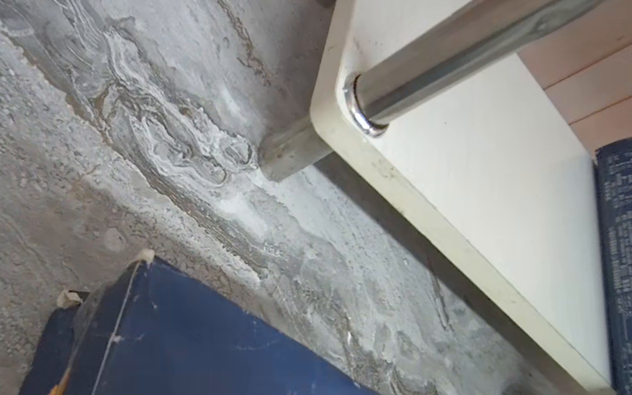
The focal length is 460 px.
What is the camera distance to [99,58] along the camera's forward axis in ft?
0.68

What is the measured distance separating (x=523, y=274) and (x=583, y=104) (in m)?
0.38

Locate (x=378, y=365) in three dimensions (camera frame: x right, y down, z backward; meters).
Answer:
(0.035, 0.095, -0.291)

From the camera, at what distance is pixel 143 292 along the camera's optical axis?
0.12m

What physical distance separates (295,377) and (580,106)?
0.57 m

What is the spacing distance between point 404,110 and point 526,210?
0.484 feet

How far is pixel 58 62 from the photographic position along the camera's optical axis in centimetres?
18.9

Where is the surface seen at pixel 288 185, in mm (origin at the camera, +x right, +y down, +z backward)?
(-18, -6, -278)

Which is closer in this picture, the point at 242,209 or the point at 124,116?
the point at 124,116

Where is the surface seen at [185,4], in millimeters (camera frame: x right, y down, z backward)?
(-74, -100, -261)

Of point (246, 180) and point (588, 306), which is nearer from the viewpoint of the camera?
point (246, 180)

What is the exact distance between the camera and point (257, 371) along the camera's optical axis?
0.14m

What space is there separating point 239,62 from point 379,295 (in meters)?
0.16

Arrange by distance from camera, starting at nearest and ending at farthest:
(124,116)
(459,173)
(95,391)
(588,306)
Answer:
1. (95,391)
2. (124,116)
3. (459,173)
4. (588,306)

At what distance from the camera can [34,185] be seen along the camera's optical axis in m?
0.16

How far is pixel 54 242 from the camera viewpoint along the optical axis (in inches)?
6.41

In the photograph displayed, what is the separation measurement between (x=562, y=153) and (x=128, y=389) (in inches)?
15.21

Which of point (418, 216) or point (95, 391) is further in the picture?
point (418, 216)

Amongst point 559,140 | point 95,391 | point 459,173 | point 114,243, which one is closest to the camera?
point 95,391

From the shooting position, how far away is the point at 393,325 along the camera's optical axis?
31.3 centimetres

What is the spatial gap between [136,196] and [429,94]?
0.425ft

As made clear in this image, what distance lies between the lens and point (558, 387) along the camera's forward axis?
0.46 m

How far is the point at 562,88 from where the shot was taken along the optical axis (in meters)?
0.61
